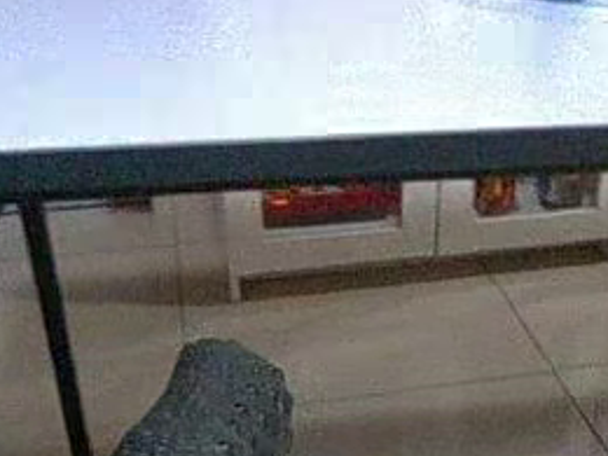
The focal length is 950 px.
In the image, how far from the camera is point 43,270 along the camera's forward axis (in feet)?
3.545

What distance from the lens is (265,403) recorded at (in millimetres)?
92

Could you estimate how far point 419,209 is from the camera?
1577mm

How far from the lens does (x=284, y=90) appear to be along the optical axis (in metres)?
0.459

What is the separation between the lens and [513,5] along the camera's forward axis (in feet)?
1.840

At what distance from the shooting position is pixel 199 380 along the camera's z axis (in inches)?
3.60

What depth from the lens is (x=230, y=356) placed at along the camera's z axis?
0.098 meters

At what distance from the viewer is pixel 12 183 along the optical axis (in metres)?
0.412

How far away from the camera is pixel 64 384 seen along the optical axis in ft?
3.820
